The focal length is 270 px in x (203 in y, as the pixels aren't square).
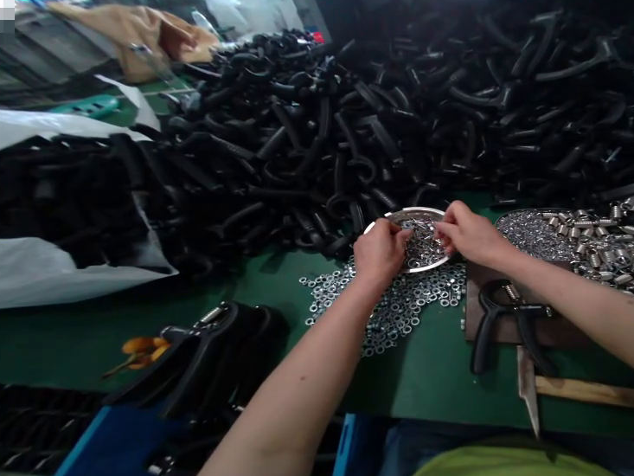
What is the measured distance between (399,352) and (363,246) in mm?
195

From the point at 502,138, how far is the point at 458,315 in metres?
0.35

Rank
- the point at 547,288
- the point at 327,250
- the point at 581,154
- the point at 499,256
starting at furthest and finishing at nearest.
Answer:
1. the point at 327,250
2. the point at 581,154
3. the point at 499,256
4. the point at 547,288

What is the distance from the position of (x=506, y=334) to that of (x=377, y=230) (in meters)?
0.24

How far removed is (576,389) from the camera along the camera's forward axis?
21.8cm

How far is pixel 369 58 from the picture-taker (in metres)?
0.46

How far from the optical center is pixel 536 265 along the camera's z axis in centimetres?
21.4

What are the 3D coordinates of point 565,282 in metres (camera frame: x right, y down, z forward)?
(0.221, 0.058, 0.190)

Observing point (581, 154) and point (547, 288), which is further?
point (581, 154)

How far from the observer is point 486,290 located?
32.5cm

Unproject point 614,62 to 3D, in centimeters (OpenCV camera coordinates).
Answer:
(37.2, -31.5, 22.9)

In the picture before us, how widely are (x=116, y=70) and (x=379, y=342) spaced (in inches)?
94.42

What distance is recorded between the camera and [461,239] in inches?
10.85

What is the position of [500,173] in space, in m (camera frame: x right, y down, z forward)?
(0.312, -0.155, 0.401)

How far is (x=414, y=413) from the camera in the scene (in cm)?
29.9

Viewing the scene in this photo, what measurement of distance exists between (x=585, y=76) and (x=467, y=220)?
325 mm

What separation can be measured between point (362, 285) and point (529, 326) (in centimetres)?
21.3

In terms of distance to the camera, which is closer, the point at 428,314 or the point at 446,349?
the point at 446,349

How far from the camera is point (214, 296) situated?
1.896 feet

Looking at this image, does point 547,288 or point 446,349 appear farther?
point 446,349

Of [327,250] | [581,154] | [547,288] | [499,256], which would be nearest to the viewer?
[547,288]

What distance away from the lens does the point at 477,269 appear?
348 mm

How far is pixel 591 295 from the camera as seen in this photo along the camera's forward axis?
0.17 meters
